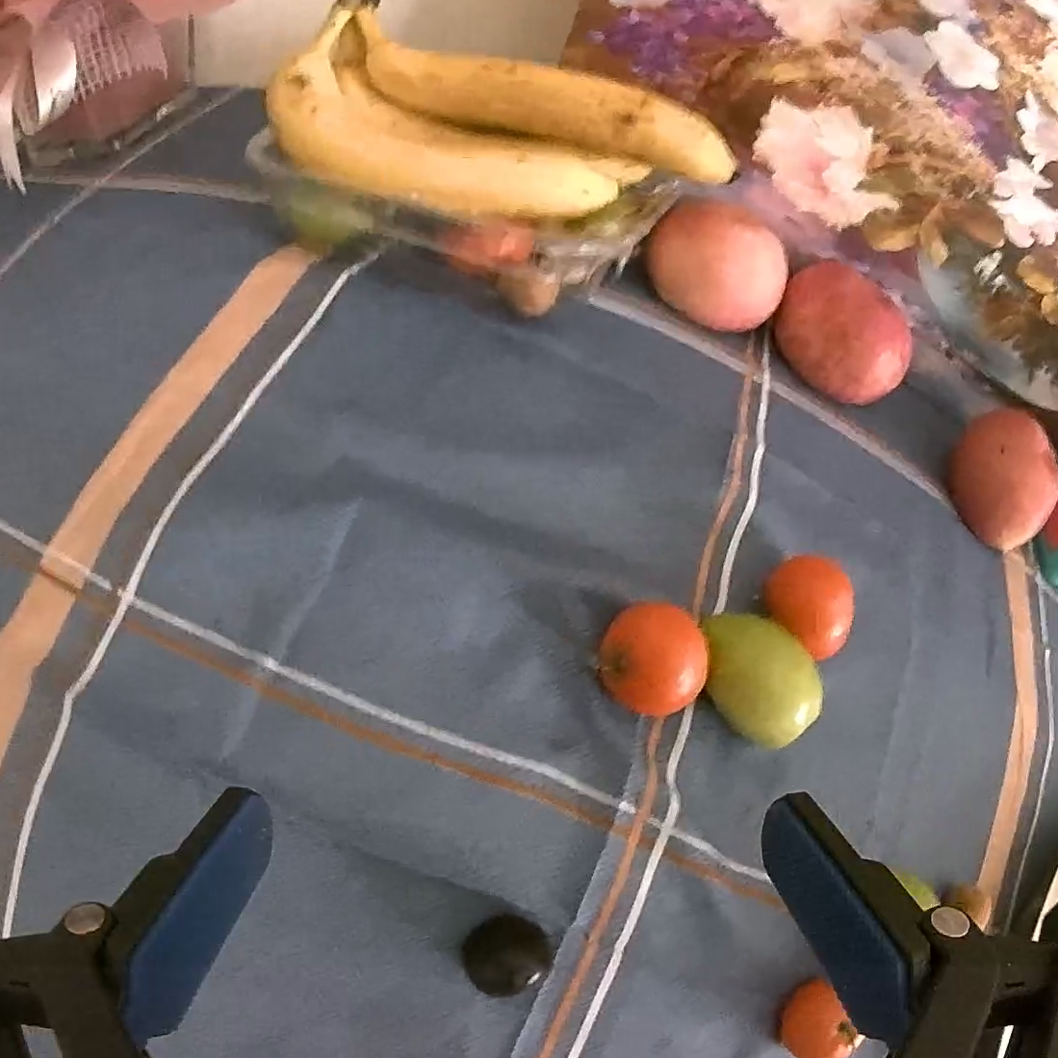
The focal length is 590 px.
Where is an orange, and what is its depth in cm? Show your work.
Position in the image: (654, 660)
Opposite edges: (653, 602), (653, 715)
Size in pixels = 715 - 602 = 113 px
Physical size ~ 3.6 cm
Distance = focal length * physical size / size in pixels = 590 * 3.6 / 113 = 18.8 cm
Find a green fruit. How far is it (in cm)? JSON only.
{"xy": [766, 686], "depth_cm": 17.9}
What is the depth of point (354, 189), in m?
0.192
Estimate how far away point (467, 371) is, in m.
0.228
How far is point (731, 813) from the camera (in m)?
0.192
